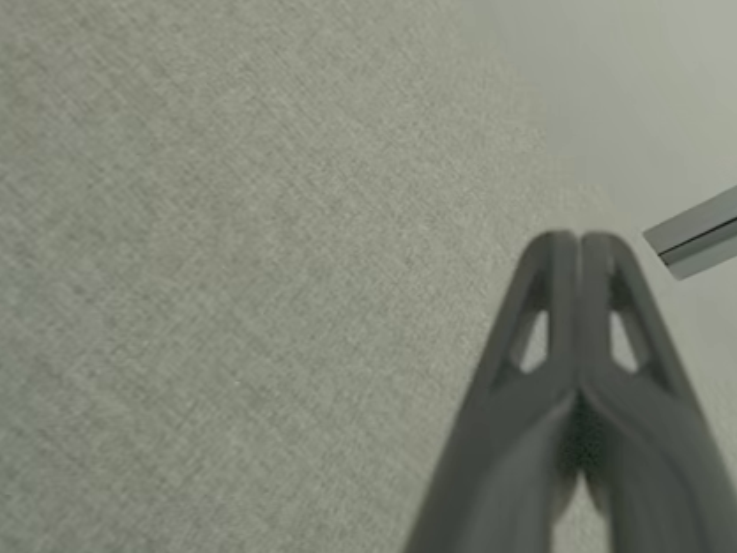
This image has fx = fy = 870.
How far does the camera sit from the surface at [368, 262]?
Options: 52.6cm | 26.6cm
26.6cm
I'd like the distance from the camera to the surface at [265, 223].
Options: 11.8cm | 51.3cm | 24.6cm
24.6cm
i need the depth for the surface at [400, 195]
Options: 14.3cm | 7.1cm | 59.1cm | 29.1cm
29.1cm
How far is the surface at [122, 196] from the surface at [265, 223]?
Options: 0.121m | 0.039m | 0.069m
0.039m
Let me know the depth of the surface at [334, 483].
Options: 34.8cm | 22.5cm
22.5cm
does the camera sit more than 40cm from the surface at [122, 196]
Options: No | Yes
No
